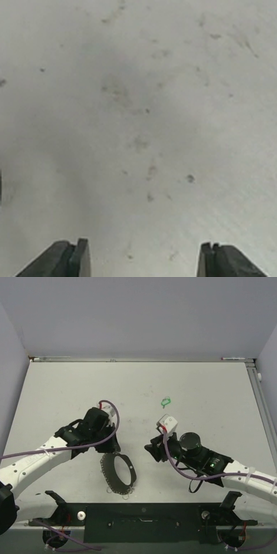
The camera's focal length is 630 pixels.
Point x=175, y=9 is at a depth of three hundred sixty-one millimetres.
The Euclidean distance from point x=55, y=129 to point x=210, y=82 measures eighty-seven millimetres.
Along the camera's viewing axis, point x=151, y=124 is three hundred thirty-one millimetres out.
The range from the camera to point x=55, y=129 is three hundred thirty-seven millimetres.
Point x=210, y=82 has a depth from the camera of three hundred thirty-eight millimetres.
